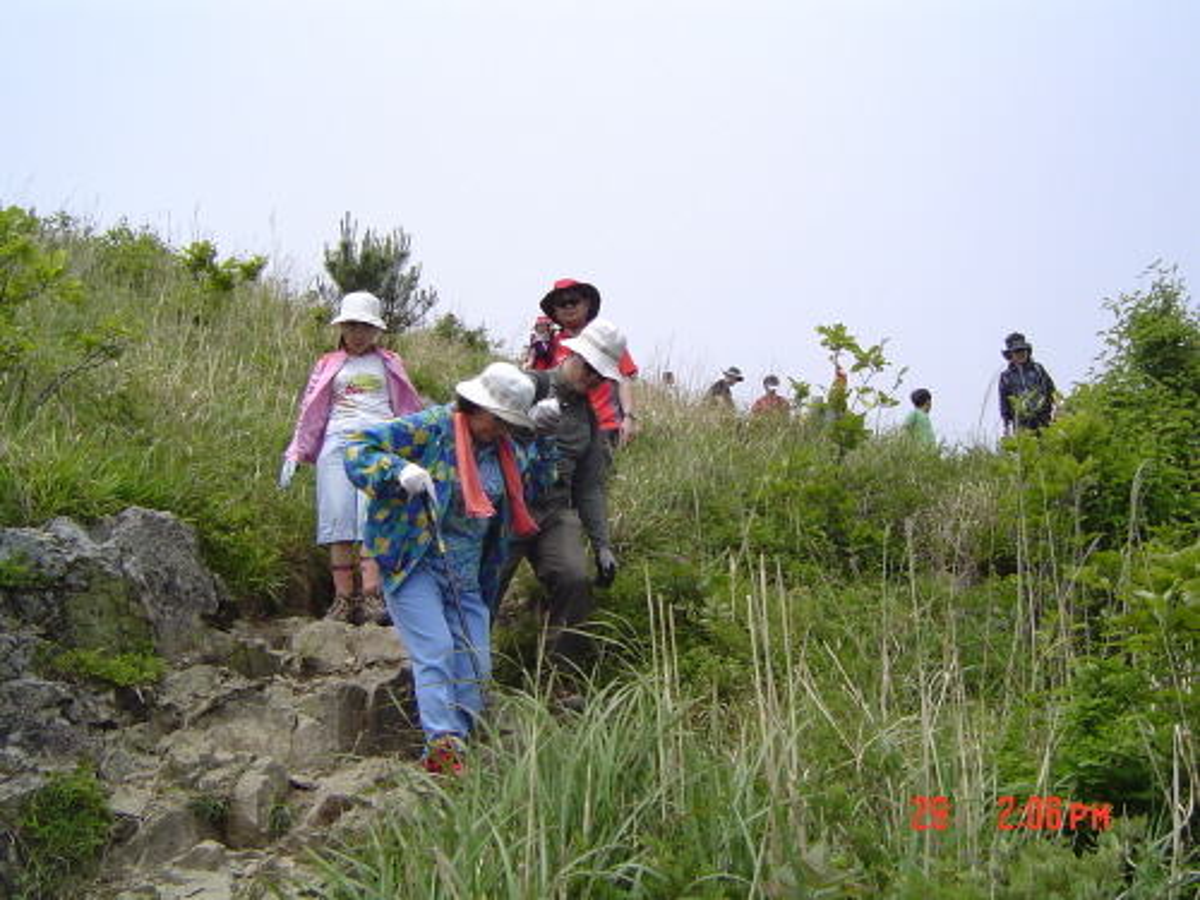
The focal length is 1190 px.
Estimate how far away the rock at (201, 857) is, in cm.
408.2
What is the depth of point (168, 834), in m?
4.246
